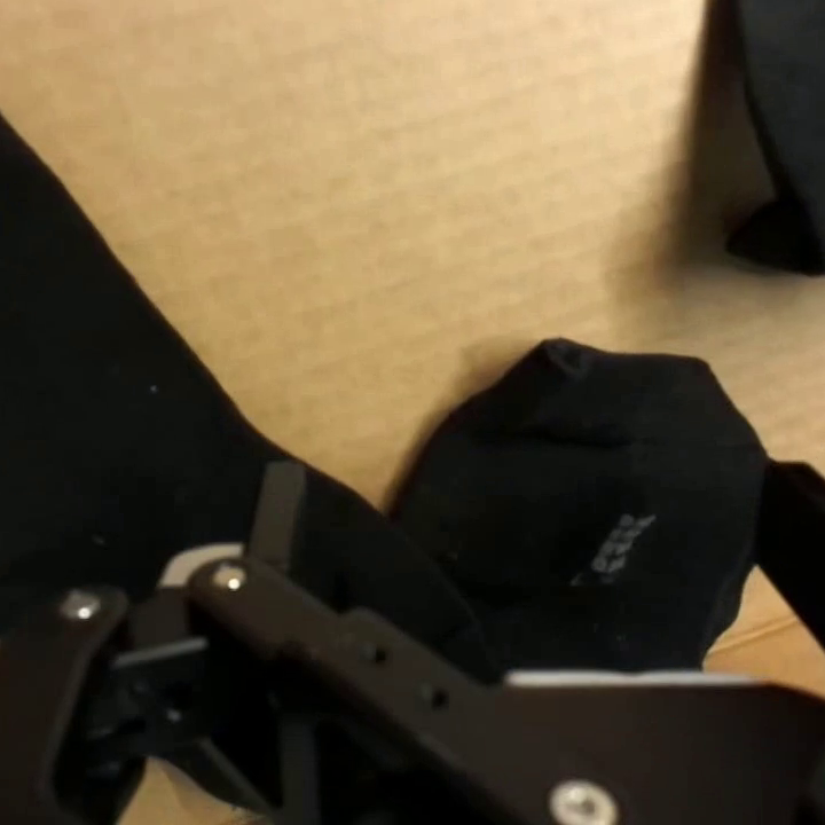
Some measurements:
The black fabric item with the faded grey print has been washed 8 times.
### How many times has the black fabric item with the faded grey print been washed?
It has been washed 8 times.

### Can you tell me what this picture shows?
Dark mechanical gripper parts are in front of black, sock-like pieces of fabric lying on a brown cardboard surface.

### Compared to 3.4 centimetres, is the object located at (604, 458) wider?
yes

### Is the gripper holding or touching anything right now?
Possibly black fabric, but contact isn't clear.

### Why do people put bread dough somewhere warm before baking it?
Warmth helps the yeast work so the dough rises.

